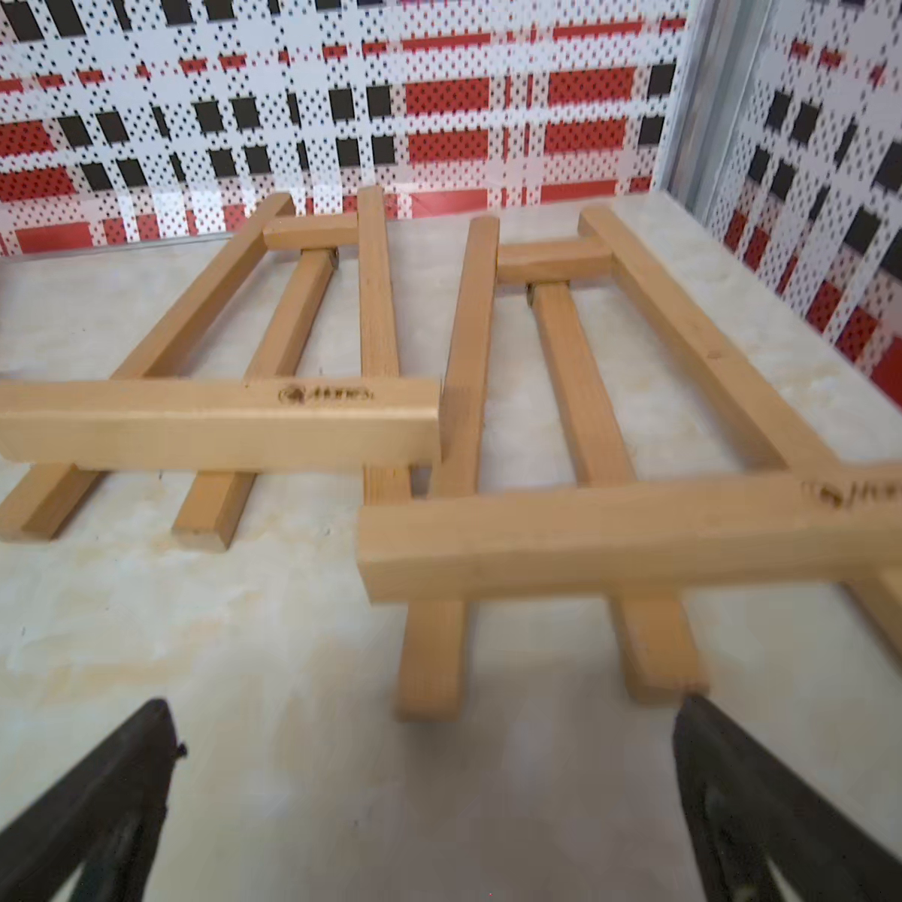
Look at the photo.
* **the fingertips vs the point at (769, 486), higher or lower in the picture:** lower
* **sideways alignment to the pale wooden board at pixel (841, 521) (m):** 0.12 to the right
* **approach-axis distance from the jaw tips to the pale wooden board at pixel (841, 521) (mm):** 56
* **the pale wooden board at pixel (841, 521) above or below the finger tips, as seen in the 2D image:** above
